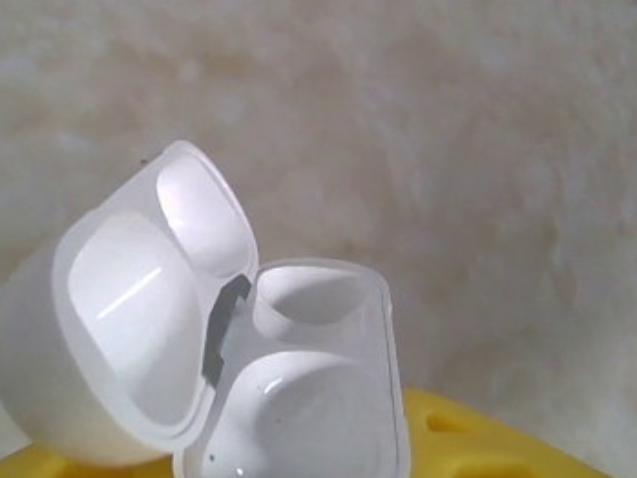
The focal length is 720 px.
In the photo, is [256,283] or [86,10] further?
[86,10]

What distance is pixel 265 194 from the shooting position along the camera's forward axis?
350 mm

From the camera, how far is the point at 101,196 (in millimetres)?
321

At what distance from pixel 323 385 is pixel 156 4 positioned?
37.0cm

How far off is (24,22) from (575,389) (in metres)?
0.329

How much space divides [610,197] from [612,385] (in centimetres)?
12.3

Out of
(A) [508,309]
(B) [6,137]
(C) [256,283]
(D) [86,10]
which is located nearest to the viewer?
(C) [256,283]

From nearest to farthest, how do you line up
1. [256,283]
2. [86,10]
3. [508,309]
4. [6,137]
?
[256,283] < [6,137] < [508,309] < [86,10]

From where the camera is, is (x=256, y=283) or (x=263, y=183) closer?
(x=256, y=283)

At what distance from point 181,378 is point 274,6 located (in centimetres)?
39.3

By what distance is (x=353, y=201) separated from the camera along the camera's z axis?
363 millimetres

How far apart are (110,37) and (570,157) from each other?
275mm

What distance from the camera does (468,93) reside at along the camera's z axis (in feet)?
1.435

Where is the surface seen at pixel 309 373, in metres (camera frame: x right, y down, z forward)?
(-0.001, 0.014, 0.079)

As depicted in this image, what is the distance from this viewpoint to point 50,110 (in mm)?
339

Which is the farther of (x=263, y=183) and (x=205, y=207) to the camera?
(x=263, y=183)

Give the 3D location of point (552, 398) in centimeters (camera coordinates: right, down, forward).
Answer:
(10.4, 7.1, 33.3)

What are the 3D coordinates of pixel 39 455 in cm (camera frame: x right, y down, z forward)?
(-2.7, 2.1, 7.1)

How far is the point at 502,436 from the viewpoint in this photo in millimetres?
78

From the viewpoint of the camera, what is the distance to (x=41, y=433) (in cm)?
6.2

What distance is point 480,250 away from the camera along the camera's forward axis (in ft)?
1.212

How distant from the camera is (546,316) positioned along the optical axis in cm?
35.8

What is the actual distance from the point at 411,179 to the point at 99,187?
0.527ft
